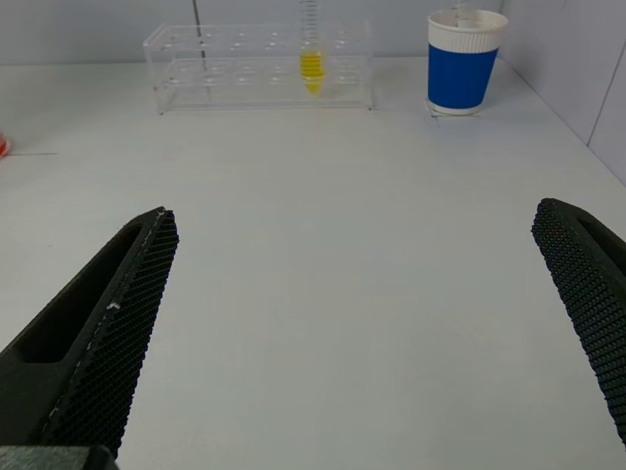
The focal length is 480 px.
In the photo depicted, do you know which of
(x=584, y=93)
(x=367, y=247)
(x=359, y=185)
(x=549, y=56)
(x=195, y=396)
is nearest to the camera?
(x=195, y=396)

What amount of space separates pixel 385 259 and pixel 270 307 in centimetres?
8.7

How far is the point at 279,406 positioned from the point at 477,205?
227 mm

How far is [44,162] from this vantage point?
1.450ft

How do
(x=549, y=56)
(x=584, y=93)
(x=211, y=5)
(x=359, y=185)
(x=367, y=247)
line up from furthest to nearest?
(x=211, y=5) → (x=549, y=56) → (x=584, y=93) → (x=359, y=185) → (x=367, y=247)

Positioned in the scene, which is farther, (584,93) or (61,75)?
(61,75)

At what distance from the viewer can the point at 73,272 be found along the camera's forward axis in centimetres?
32.1

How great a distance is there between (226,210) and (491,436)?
243 millimetres

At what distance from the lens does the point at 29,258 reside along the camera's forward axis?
1.096 ft

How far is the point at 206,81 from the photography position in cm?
53.6

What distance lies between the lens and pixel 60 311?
87 mm

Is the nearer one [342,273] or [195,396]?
[195,396]

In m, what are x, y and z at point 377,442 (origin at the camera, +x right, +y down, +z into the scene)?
(0.030, 0.098, 0.221)

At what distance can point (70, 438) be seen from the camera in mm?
70

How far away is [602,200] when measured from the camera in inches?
14.72

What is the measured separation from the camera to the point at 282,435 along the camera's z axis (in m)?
0.226

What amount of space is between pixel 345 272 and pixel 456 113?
274 mm

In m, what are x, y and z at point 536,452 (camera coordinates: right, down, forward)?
(0.103, 0.100, 0.215)

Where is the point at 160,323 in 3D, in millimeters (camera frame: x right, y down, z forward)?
(-90, 52, 282)

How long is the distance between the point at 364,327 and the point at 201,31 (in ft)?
1.723

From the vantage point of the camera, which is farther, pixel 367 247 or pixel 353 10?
pixel 353 10

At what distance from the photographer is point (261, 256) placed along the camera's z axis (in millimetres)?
329

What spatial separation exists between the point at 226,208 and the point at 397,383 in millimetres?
198
